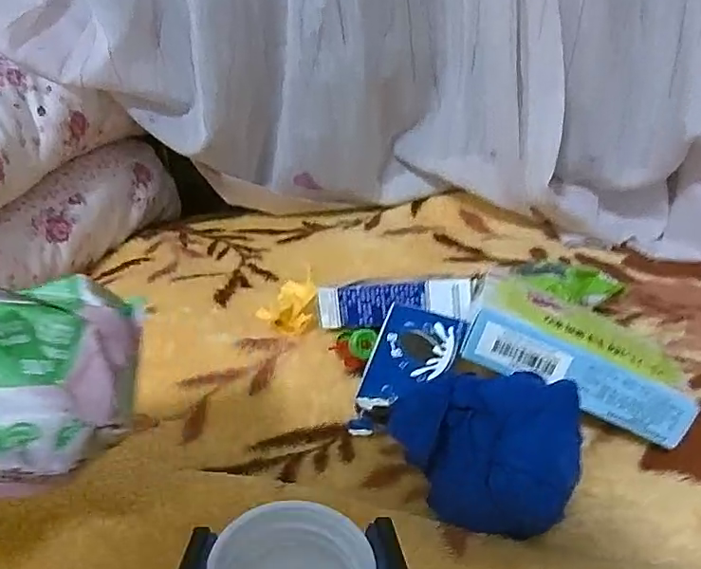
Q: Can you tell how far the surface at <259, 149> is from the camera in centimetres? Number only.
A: 68.6
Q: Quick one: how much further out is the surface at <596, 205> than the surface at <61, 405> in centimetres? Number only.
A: 39.5
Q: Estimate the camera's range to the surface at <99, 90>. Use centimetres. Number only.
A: 59.2
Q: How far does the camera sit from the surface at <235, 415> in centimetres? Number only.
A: 36.4
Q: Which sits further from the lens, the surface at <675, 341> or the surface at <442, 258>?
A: surface at <442, 258>
